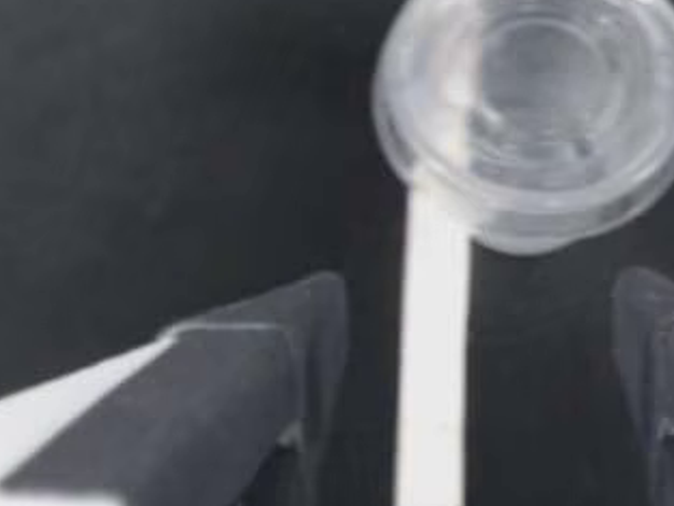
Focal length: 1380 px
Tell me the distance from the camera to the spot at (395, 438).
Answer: From the look of it, the spot at (395, 438) is 8.0 inches from the camera.
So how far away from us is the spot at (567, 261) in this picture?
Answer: From where the picture was taken, the spot at (567, 261) is about 8.3 inches away.
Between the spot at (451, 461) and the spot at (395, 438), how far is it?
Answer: Going straight from the spot at (395, 438) to the spot at (451, 461) covers 0.4 inches.
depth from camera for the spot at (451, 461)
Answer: The spot at (451, 461) is at a depth of 7.9 inches.
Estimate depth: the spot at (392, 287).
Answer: The spot at (392, 287) is at a depth of 8.3 inches.
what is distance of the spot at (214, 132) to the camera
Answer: The spot at (214, 132) has a depth from the camera of 8.9 inches.
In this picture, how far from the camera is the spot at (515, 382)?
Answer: The spot at (515, 382) appears at a camera distance of 8.0 inches.
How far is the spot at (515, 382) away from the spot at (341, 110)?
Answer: Between the spot at (515, 382) and the spot at (341, 110), the distance is 2.1 inches.
